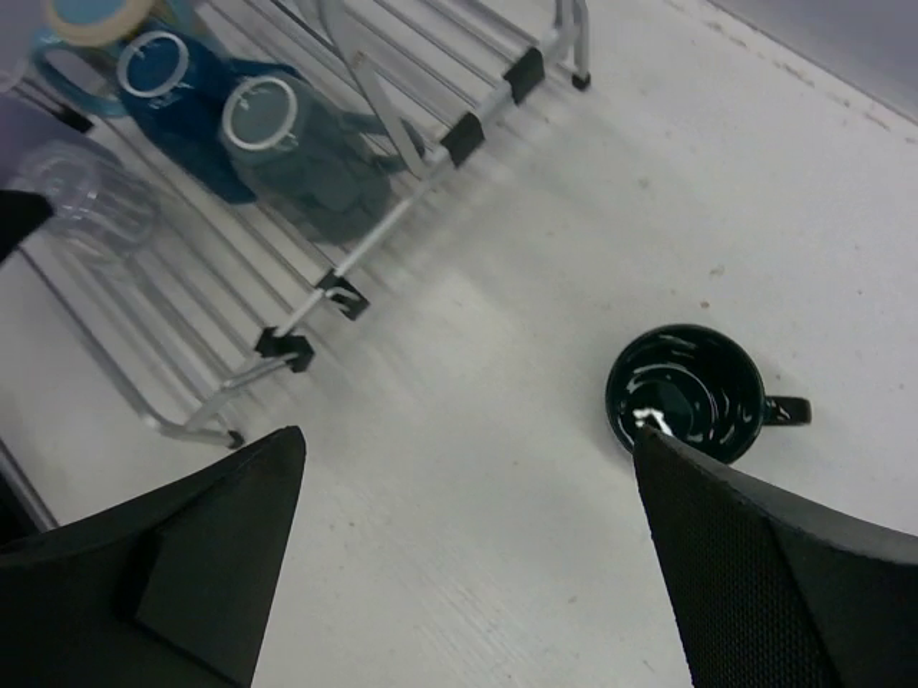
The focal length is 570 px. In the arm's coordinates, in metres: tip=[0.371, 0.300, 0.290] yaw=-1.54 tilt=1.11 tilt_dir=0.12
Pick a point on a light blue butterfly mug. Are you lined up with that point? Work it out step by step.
Light blue butterfly mug: pixel (91, 29)
Spot straight below the gripper: (535, 461)
Error right in the image ≈ -0.270 m
Error up in the image ≈ 0.272 m
Image right, in the arm's axes = (cos(yaw), sin(yaw)) = (cos(-1.54), sin(-1.54)) = (0.031, -1.000)
Image up, in the arm's axes = (-sin(yaw), cos(yaw)) = (1.000, 0.031)
Move = error right × image right + error up × image up = -0.270 × (0.031, -1.000) + 0.272 × (1.000, 0.031) = (0.264, 0.278) m
New position = tip + move = (0.371, 0.300) + (0.264, 0.278) = (0.635, 0.578) m
Length of the move = √(0.264² + 0.278²) = 0.383 m
Lined up (within 0.02 m)? 0.383 ≥ 0.02, so no
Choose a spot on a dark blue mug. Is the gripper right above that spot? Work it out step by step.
Dark blue mug: pixel (177, 85)
Spot straight below the gripper: (535, 461)
Error right in the image ≈ -0.203 m
Error up in the image ≈ 0.223 m
Image right, in the arm's axes = (cos(yaw), sin(yaw)) = (cos(-1.54), sin(-1.54)) = (0.031, -1.000)
Image up, in the arm's axes = (-sin(yaw), cos(yaw)) = (1.000, 0.031)
Move = error right × image right + error up × image up = -0.203 × (0.031, -1.000) + 0.223 × (1.000, 0.031) = (0.217, 0.210) m
New position = tip + move = (0.371, 0.300) + (0.217, 0.210) = (0.588, 0.510) m
Length of the move = √(0.217² + 0.210²) = 0.302 m
Lined up (within 0.02 m)? 0.302 ≥ 0.02, so no
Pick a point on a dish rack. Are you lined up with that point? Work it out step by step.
Dish rack: pixel (215, 307)
Spot straight below the gripper: (535, 461)
Error right in the image ≈ -0.273 m
Error up in the image ≈ 0.133 m
Image right, in the arm's axes = (cos(yaw), sin(yaw)) = (cos(-1.54), sin(-1.54)) = (0.031, -1.000)
Image up, in the arm's axes = (-sin(yaw), cos(yaw)) = (1.000, 0.031)
Move = error right × image right + error up × image up = -0.273 × (0.031, -1.000) + 0.133 × (1.000, 0.031) = (0.125, 0.277) m
New position = tip + move = (0.371, 0.300) + (0.125, 0.277) = (0.496, 0.577) m
Length of the move = √(0.125² + 0.277²) = 0.304 m
Lined up (within 0.02 m)? 0.304 ≥ 0.02, so no
